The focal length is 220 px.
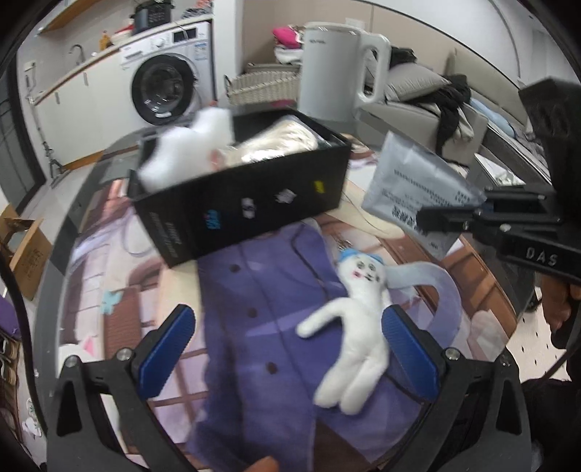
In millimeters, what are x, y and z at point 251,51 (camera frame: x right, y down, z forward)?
(-298, -1484, 1247)

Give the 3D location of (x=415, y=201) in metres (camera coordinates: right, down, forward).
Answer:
(0.093, -0.029, 0.144)

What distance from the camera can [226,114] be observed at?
16.1 centimetres

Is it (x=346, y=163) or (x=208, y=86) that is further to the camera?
(x=208, y=86)

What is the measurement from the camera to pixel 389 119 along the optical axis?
1.10 metres

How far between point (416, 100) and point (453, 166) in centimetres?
63.5

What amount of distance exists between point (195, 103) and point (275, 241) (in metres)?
1.35

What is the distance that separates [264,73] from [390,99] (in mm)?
798

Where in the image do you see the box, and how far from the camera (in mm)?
[247, 207], 167 mm

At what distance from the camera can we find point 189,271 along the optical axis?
16.9 cm

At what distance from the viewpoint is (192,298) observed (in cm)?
15.4

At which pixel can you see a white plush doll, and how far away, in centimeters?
[352, 327], 12.0 centimeters

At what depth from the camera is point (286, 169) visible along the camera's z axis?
15.9cm

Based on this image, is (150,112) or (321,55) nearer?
(321,55)

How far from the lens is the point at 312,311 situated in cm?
15.2

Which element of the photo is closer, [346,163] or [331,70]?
[346,163]

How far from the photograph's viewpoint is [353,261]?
0.15 m

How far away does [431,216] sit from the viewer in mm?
135

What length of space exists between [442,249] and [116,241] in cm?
30.9
